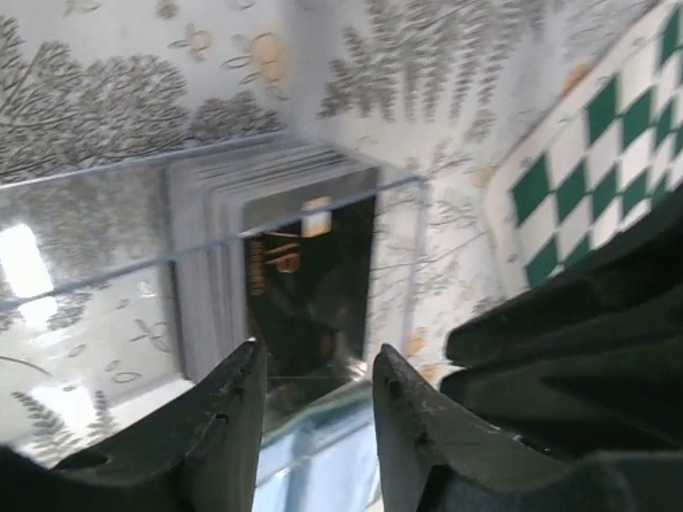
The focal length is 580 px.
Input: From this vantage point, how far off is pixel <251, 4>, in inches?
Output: About 7 in
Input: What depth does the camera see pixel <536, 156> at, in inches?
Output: About 13 in
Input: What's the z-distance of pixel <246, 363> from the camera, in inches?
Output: About 5 in
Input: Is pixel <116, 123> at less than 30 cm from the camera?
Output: Yes
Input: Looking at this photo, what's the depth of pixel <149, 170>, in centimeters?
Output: About 18 cm
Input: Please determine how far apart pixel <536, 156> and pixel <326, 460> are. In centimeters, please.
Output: About 21 cm
